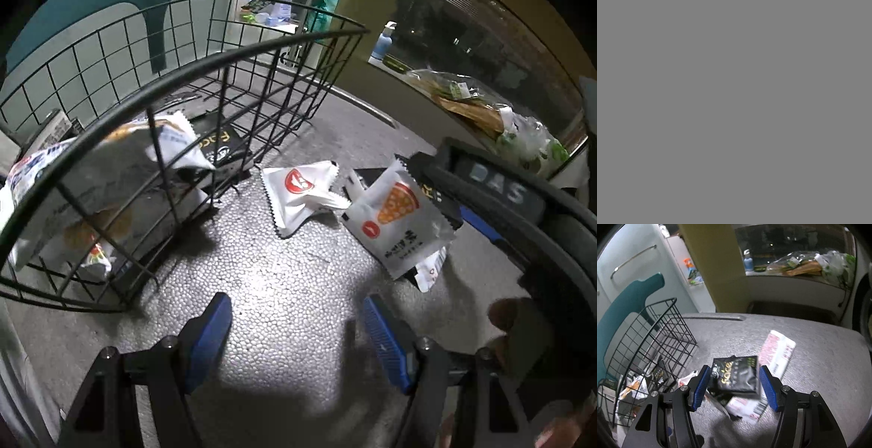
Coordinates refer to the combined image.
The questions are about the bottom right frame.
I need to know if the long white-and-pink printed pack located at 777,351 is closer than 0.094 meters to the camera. no
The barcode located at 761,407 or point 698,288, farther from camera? point 698,288
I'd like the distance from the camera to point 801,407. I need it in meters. 0.059 meters
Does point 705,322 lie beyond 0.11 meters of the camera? yes
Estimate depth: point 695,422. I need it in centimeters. 12.8 centimeters
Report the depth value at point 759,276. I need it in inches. 23.2 inches
